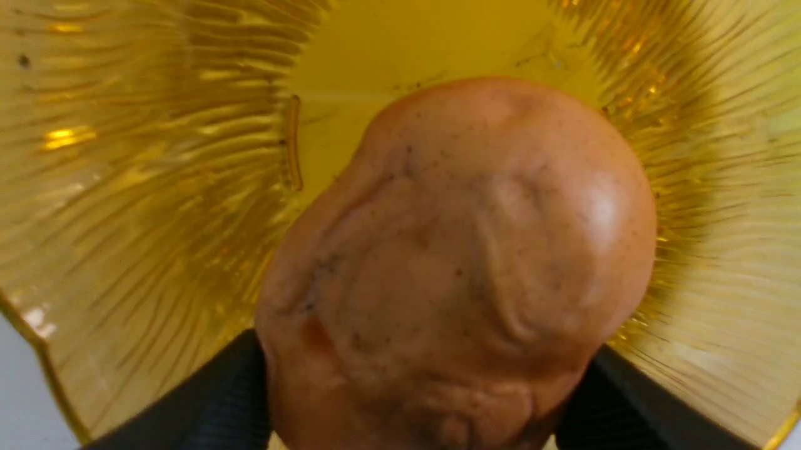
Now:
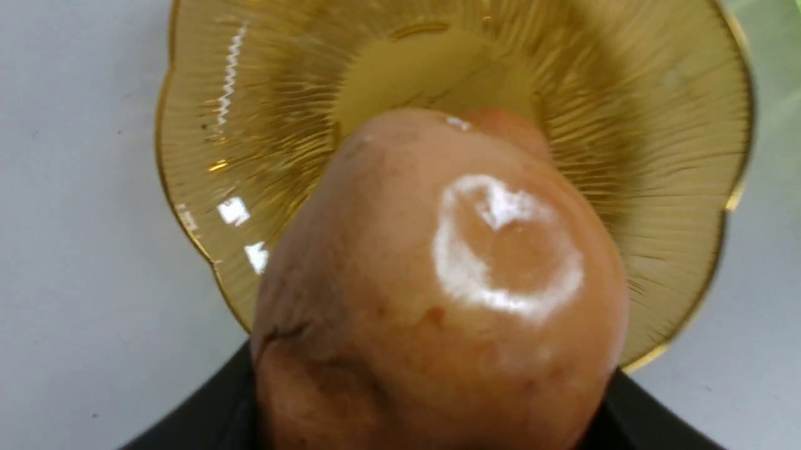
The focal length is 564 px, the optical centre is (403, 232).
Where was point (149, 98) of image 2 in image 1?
out of view
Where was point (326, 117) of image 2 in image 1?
[277, 82]
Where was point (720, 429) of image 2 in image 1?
out of view
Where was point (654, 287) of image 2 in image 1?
[701, 386]
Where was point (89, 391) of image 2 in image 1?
out of view
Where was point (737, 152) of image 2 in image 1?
out of view
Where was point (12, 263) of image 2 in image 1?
out of view
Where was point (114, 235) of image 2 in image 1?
out of view
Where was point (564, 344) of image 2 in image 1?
moved
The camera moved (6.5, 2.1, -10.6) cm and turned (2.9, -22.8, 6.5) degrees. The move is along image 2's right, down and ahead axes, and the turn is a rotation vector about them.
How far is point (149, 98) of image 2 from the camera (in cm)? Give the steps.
In image 1: out of view, so can't triangulate
Depth ≈ 29.9 cm
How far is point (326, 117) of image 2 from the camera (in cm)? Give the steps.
In image 1: (277, 82)
Lens distortion: small
Corrected for the turn = (277, 82) rotated by (-2.9, 22.8, -6.5) degrees = (490, 116)
Shift in x = 490 - 326 = 164 px
Pixels from centre = 490 - 403 = 87 px
Depth = (focal length × move right - pixels from centre × move ahead) / shift = (564 × 6.5 - 87 × (-10.6)) / 164 = (3666 - (-922.2)) / 164 = 4588.2 / 164 = 28.0 cm
